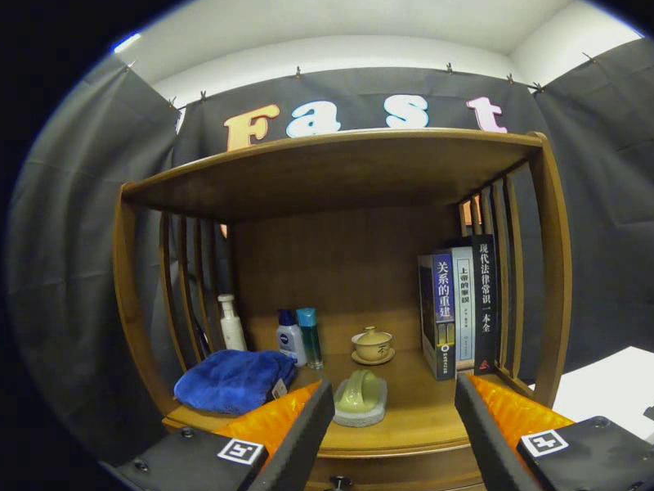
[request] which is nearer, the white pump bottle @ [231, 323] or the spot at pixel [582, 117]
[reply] the white pump bottle @ [231, 323]
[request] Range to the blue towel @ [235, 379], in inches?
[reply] 14.3 inches
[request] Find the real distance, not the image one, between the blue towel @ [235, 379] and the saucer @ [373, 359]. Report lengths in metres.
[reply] 0.279 metres
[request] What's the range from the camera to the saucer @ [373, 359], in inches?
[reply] 19.2 inches
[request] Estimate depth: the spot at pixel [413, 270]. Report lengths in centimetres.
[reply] 58.1 centimetres
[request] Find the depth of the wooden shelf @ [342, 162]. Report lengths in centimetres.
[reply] 32.6 centimetres
